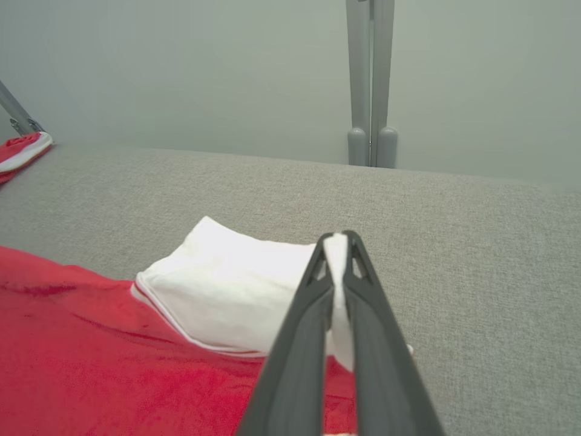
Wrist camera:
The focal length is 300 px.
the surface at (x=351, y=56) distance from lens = 0.517 metres.
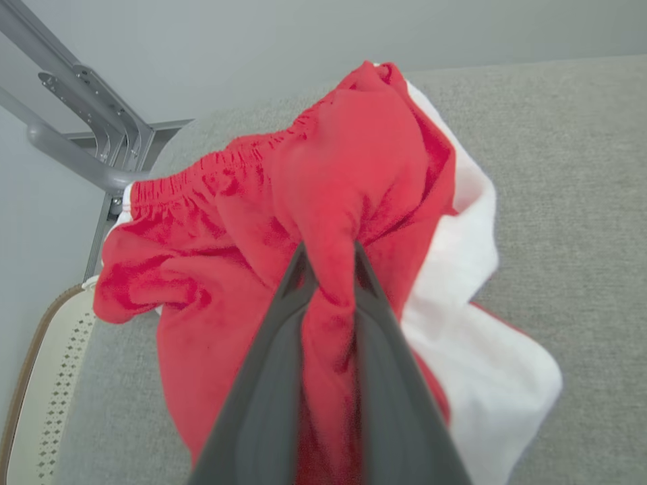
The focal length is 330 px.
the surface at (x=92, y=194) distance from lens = 0.581 metres.
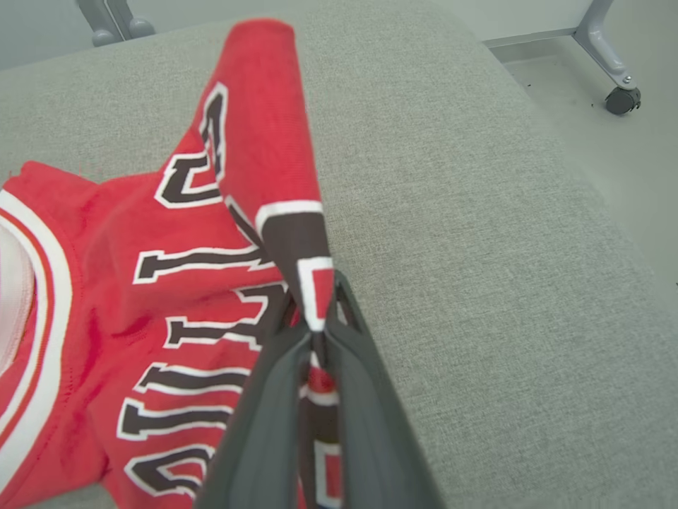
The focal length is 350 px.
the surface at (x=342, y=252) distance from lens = 0.209 metres.
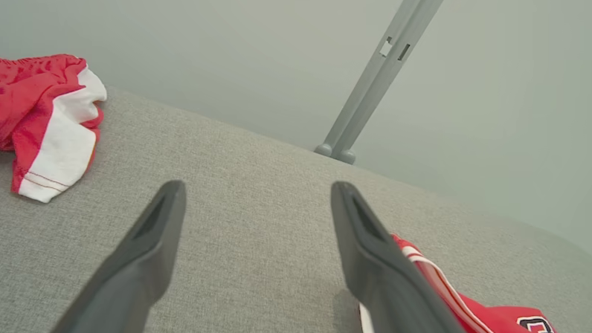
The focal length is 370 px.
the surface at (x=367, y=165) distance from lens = 0.910 metres.
